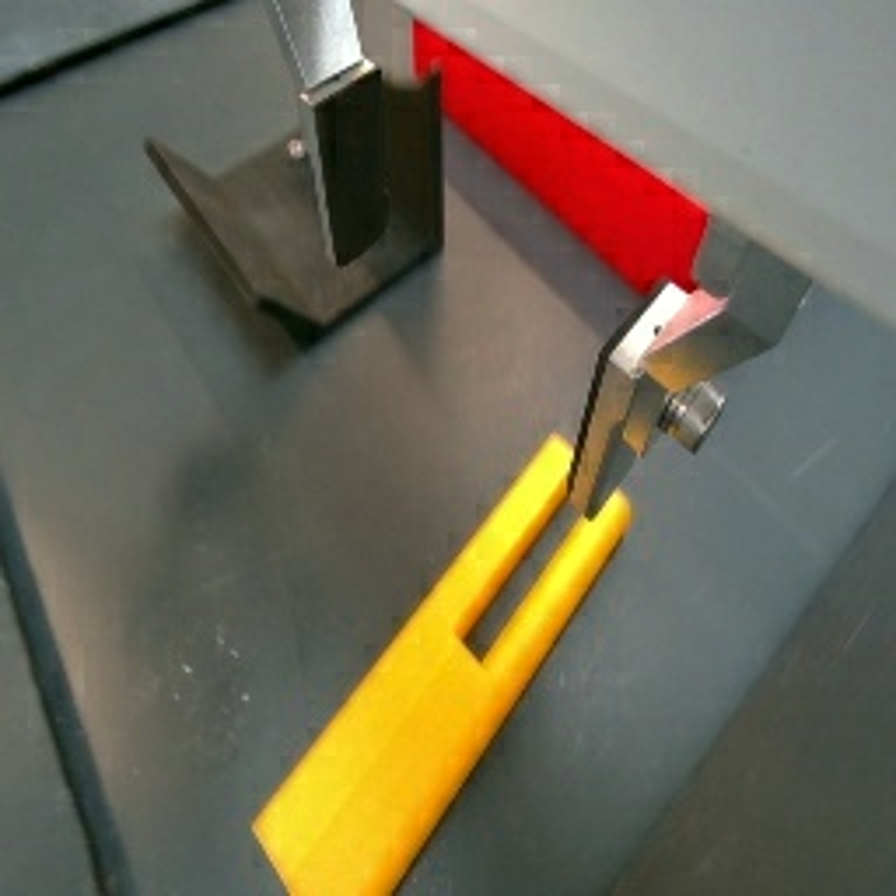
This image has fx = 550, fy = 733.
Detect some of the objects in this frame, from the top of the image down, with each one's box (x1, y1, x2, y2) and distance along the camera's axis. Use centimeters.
1. red block: [413, 21, 707, 294]; 25.8 cm
2. black angled bracket: [147, 74, 444, 336]; 30.2 cm
3. yellow forked plastic tool: [256, 438, 630, 896]; 16.4 cm

